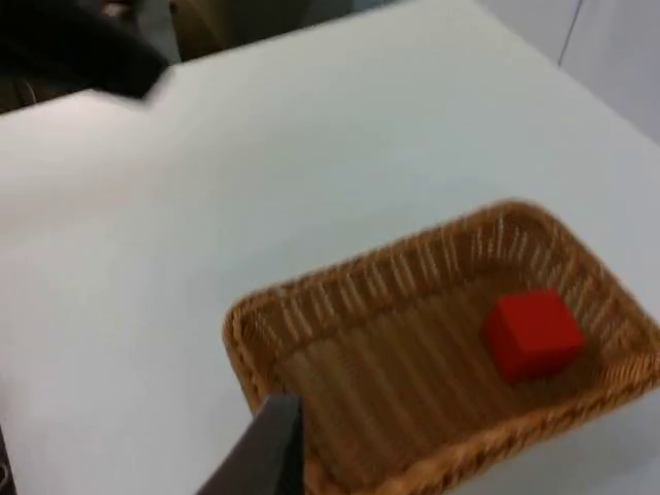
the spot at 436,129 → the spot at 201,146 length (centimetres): 25.7
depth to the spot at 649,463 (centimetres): 47.0
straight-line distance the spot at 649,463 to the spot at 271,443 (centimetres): 46.6
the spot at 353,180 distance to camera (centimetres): 64.5
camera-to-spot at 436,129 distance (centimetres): 69.7
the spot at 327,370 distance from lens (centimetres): 49.4
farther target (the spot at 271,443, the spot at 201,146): spot at 201,146
